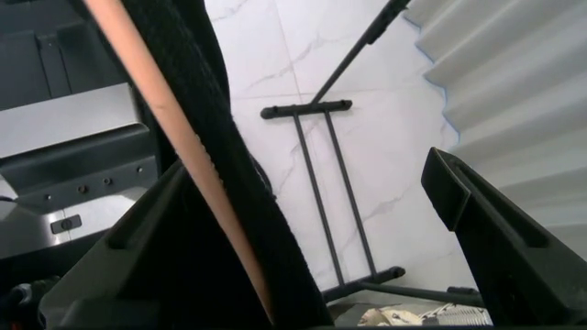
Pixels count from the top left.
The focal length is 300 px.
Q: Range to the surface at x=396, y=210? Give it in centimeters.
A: 122.8cm or so.
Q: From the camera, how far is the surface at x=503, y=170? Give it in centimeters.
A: 124.8cm or so.
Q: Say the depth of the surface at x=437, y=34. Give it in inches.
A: 54.7in, roughly.
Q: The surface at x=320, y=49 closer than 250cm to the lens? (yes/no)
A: Yes.
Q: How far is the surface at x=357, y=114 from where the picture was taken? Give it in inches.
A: Approximately 50.6in.
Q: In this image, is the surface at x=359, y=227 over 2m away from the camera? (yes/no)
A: No.
